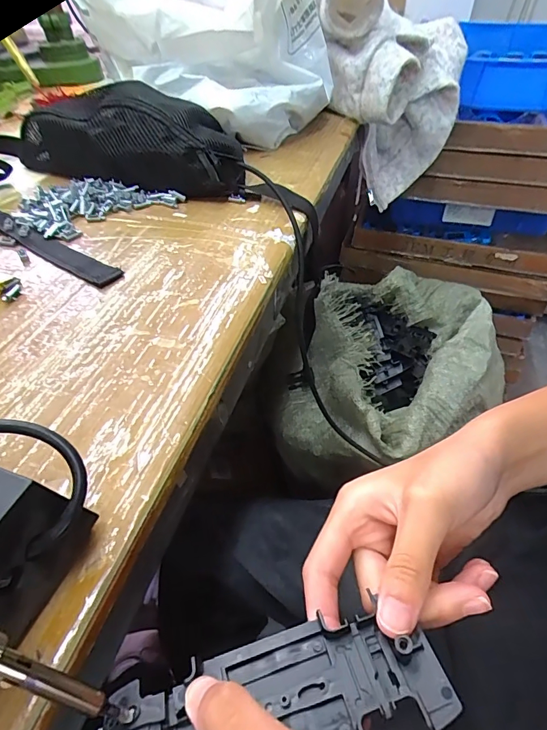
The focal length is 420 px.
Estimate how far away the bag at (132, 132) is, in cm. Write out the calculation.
Opposite edges: (25, 116), (242, 153)
True size ~ 26.5 cm
Size in the image = sqrt((242 - 25)**2 + (153 - 116)**2) = 220 px
Depth = focal length * true size / size in the image = 420 * 26.5 / 220 = 50.6 cm
